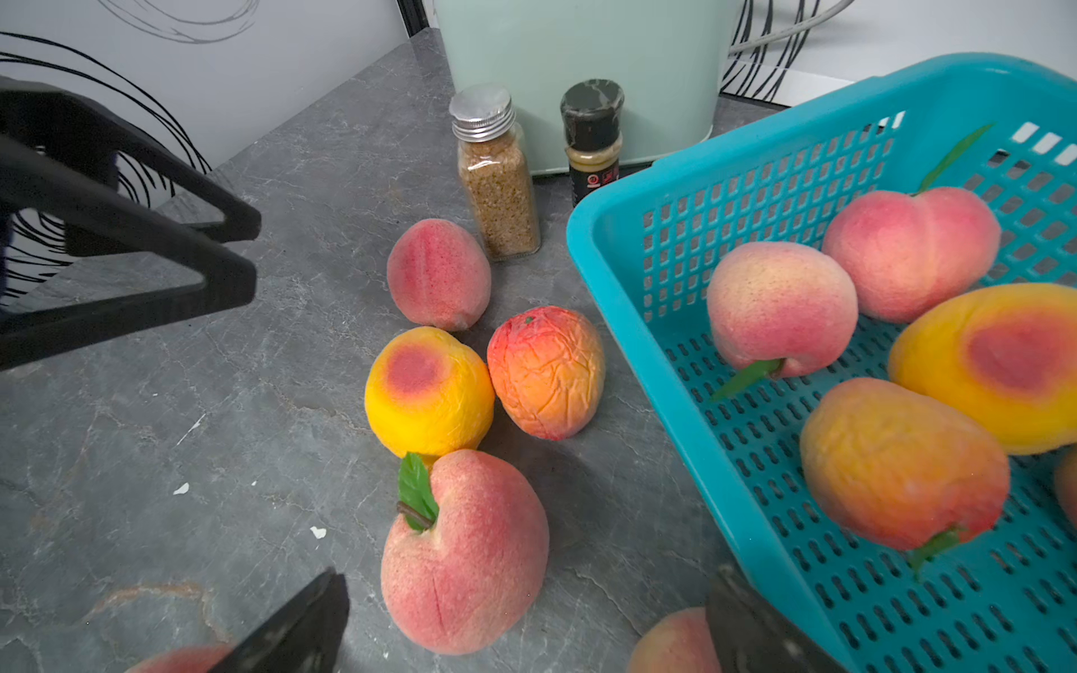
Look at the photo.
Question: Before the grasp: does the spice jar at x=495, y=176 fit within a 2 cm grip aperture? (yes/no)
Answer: No.

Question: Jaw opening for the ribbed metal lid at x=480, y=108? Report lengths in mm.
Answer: About 39 mm.

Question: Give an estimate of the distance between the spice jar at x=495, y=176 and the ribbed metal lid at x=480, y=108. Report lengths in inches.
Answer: About 1.6 in.

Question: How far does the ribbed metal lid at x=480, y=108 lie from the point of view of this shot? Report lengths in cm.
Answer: About 24.1 cm.

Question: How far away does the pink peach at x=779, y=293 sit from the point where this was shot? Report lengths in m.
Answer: About 0.188 m.

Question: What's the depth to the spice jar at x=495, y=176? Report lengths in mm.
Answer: About 263 mm.

